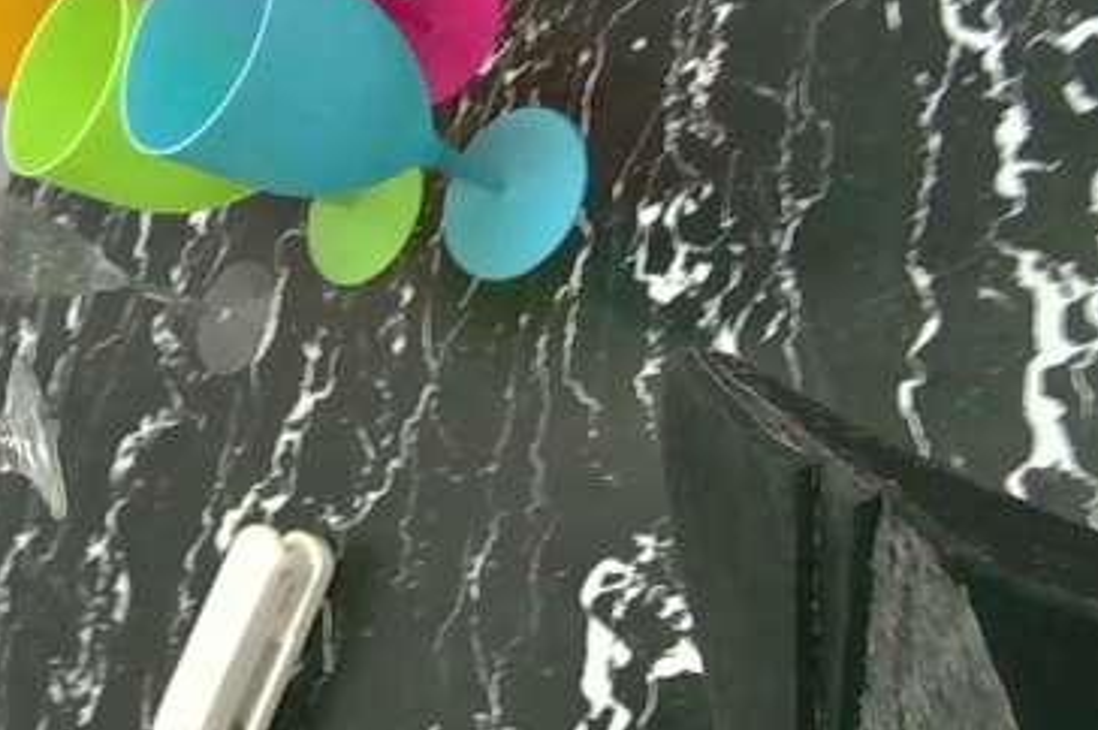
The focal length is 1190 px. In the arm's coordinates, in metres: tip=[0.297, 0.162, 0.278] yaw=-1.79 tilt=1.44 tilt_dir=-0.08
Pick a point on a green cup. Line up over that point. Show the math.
Green cup: pixel (134, 179)
Spot straight below the gripper: (1033, 622)
Gap right in the image ≈ -0.235 m
Gap up in the image ≈ 0.182 m
Image right, in the arm's axes = (cos(yaw), sin(yaw)) = (cos(-1.79), sin(-1.79)) = (-0.217, -0.976)
Image up, in the arm's axes = (-sin(yaw), cos(yaw)) = (0.976, -0.217)
Move = gap right × image right + gap up × image up = -0.235 × (-0.217, -0.976) + 0.182 × (0.976, -0.217) = (0.229, 0.190) m
Goal = tip + move = (0.297, 0.162) + (0.229, 0.190) = (0.526, 0.352) m
Length of the move = √(0.229² + 0.190²) = 0.298 m
Lined up before the move (within 0.02 m)? 0.298 ≥ 0.02, so no
